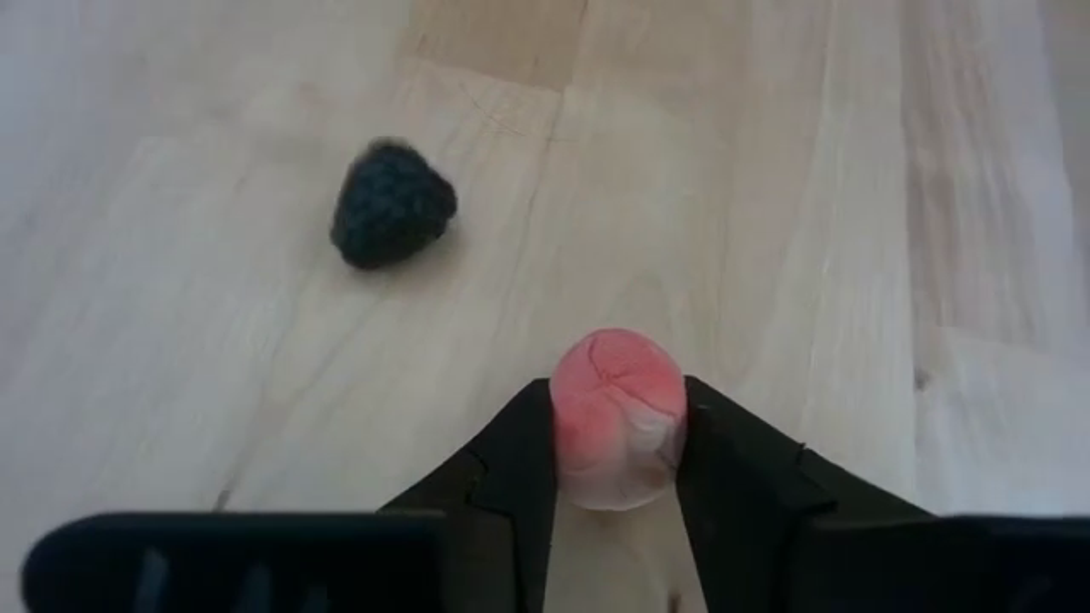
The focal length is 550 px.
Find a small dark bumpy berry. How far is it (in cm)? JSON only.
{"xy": [399, 201], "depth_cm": 10.7}
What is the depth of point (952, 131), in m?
0.156
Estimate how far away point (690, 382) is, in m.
0.104
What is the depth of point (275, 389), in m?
0.108
